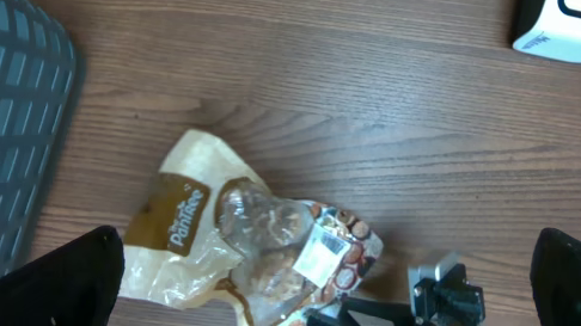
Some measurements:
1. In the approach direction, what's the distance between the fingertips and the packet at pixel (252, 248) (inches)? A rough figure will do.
About 8in.
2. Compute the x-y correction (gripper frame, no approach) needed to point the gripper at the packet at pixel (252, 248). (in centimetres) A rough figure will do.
Left by 7cm / down by 20cm.
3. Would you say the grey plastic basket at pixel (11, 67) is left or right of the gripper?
Left.
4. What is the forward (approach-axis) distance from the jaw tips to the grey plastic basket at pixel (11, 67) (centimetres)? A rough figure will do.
About 19cm.
